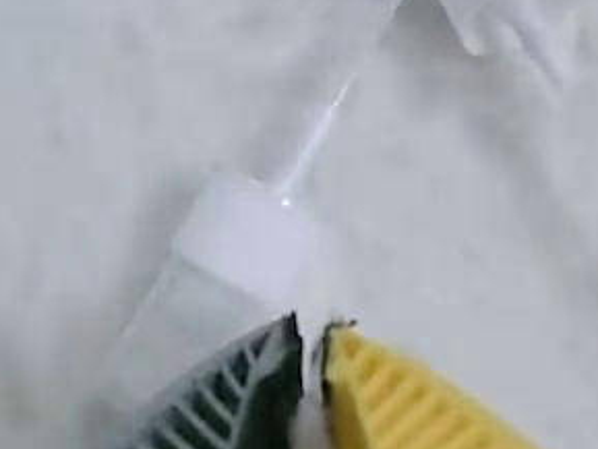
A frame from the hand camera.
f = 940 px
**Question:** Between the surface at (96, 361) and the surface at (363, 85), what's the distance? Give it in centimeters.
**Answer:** 6.6

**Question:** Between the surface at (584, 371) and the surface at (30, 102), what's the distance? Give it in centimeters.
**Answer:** 10.8

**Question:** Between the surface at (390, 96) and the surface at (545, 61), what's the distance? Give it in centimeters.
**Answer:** 2.8

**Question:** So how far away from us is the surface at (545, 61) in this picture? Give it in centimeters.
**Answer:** 16.4

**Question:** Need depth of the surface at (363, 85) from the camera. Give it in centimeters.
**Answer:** 16.7

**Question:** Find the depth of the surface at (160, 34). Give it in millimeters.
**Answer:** 171

